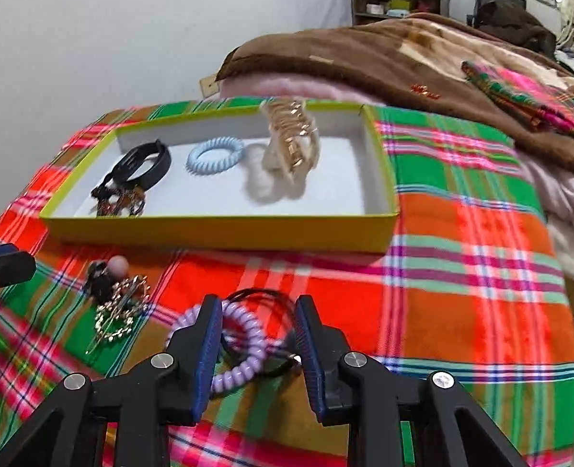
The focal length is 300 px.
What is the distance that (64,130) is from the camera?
0.718 m

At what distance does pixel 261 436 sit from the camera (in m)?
0.114

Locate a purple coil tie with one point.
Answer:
[244,355]

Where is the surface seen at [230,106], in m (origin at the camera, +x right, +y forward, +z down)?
(-0.069, 0.344, -0.161)

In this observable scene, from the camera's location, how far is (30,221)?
0.758 feet

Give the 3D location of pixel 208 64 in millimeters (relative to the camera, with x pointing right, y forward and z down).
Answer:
(-320, 1078, -726)

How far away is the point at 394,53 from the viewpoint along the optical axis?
49.7 centimetres

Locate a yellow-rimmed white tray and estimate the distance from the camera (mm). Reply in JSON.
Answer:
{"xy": [220, 235], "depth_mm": 177}

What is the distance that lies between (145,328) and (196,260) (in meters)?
0.056

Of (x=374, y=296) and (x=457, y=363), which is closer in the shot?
(x=457, y=363)

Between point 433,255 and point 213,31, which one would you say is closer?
point 433,255

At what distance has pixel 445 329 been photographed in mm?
138

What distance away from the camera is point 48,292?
0.570ft

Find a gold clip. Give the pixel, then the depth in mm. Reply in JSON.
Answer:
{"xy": [119, 311], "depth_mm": 152}

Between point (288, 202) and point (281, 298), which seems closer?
point (281, 298)

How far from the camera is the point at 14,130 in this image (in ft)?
1.858

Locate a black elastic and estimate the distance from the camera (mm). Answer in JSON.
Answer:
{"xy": [263, 297], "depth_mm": 165}

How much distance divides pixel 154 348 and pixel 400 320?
0.444ft

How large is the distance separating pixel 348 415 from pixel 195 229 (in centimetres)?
14.0

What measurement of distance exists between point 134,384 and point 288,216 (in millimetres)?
116

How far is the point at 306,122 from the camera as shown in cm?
20.4
